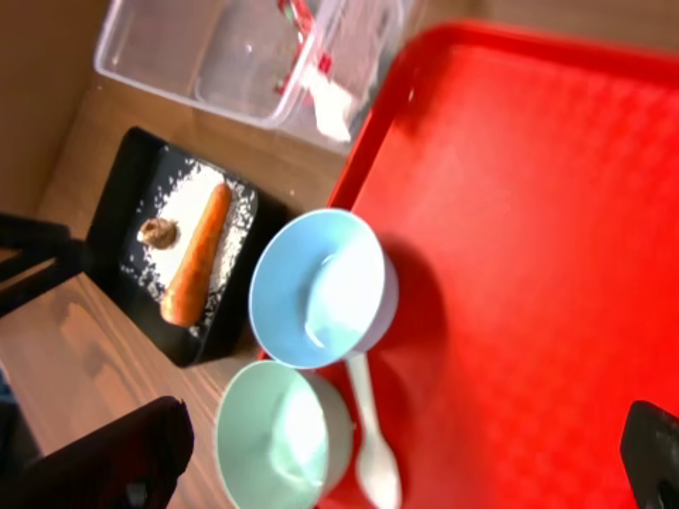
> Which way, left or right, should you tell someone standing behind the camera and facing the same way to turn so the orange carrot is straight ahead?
Left.
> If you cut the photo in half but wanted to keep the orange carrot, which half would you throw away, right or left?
Right.
